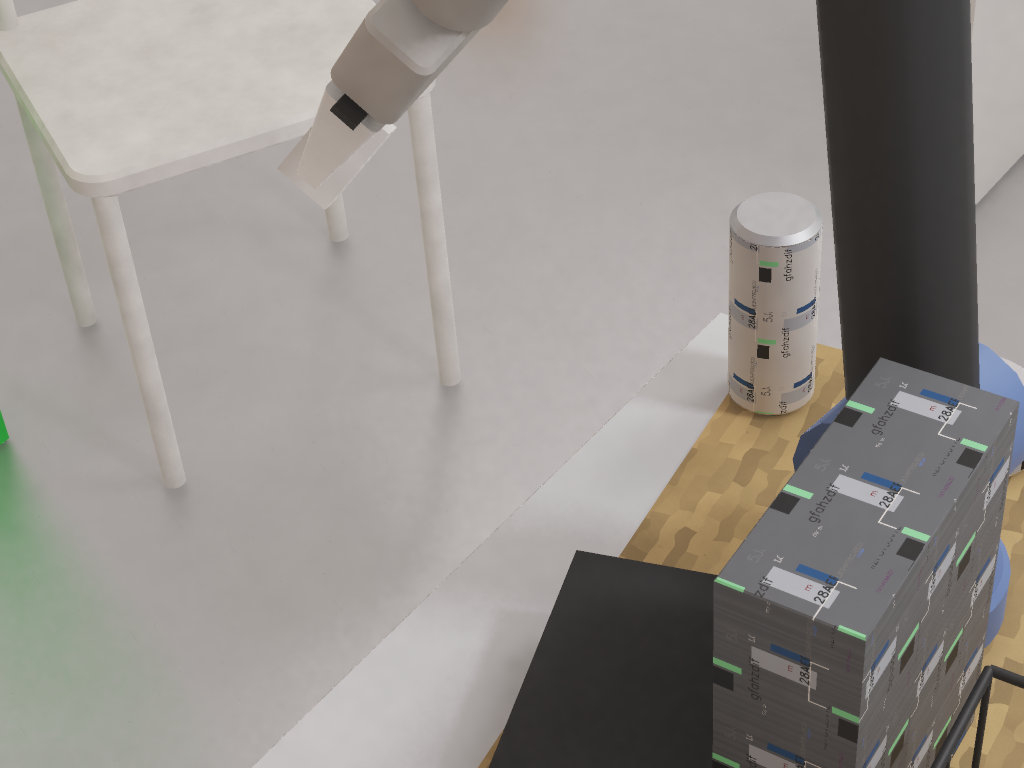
Work out how far the box @ [866, 583] is from the camera's viewpoint. Report lengths in centimeters. Leave out the unit.
72.5
What's the distance to the can @ [773, 302] from the camera position in centimeters? Leave out the unit.
106.8
How far are the box @ [866, 583] and the can @ [773, 302] from each other in centimeters? Leave out the unit.
36.5
is point [990, 200] further away than 510cm from cam
Yes or no?
no
I need the actual distance from point [820, 589] to point [530, 577], not the on-screen one. Report lengths in centimeters. Leave out the unit.
33.5
